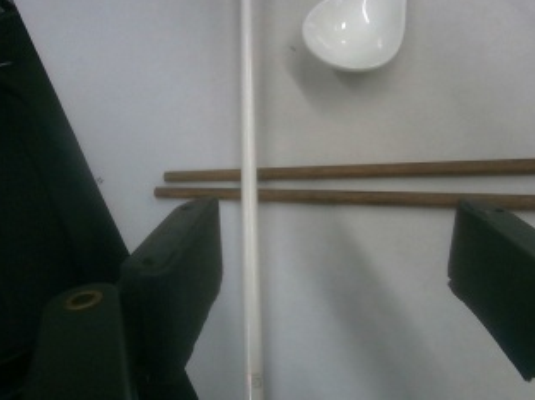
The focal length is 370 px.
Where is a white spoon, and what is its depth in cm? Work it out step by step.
Position in the image: (354, 26)
Endpoints: (303, 30), (404, 30)
Span in the image = 404 - 303 = 101 px
True span ≈ 4.6 cm
Distance = focal length * true span / span in the image = 370 * 4.6 / 101 = 16.9 cm
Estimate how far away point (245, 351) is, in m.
0.15
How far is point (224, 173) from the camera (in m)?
0.16
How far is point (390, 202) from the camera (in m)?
0.16
